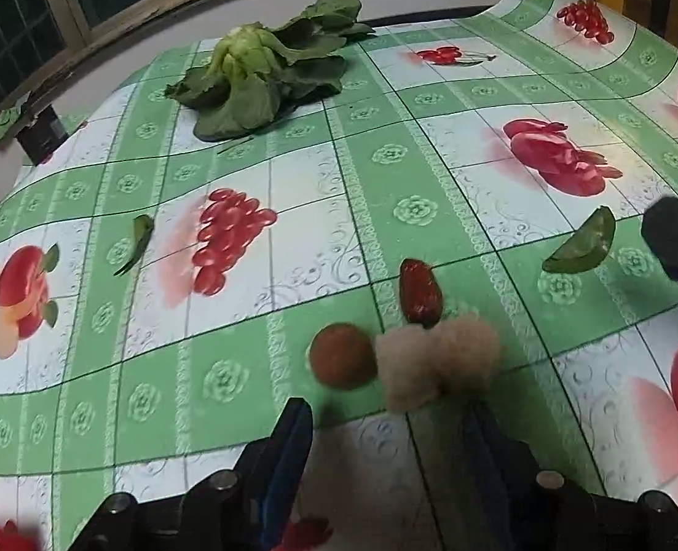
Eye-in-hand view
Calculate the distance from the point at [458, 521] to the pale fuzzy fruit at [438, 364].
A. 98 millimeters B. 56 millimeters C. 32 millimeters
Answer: B
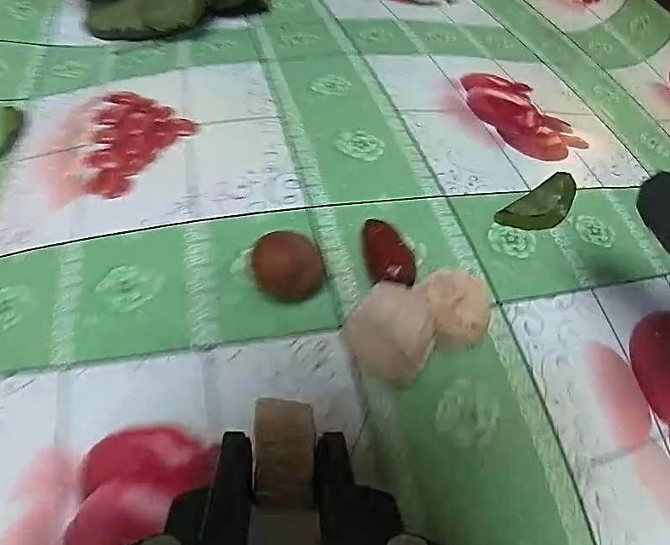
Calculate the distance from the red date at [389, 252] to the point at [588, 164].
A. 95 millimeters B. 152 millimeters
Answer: B
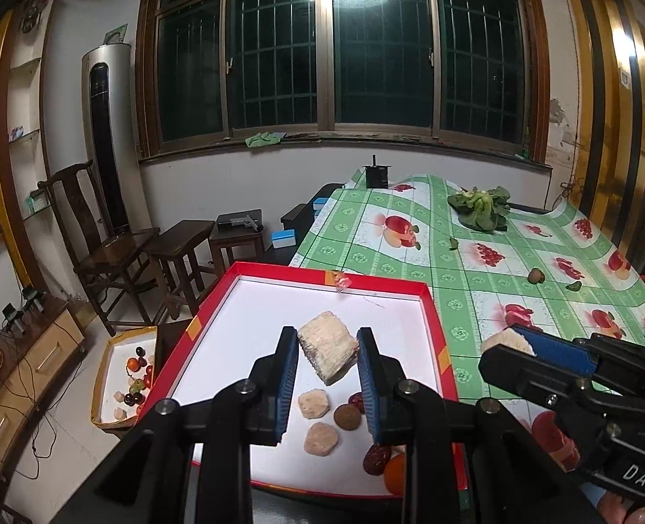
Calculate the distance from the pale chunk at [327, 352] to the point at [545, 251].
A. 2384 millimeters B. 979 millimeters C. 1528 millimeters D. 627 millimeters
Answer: D
